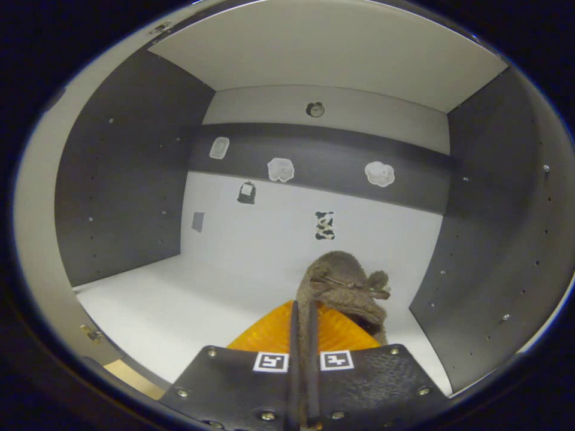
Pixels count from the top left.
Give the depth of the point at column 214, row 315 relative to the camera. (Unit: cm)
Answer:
21.8
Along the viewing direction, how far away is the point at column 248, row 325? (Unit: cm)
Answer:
21.1
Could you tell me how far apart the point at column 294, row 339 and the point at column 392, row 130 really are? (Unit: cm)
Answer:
33.7
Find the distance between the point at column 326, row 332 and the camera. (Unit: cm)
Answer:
8.9
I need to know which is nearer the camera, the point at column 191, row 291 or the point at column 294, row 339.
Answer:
point at column 294, row 339
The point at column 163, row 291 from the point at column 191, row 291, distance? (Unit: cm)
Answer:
5.1
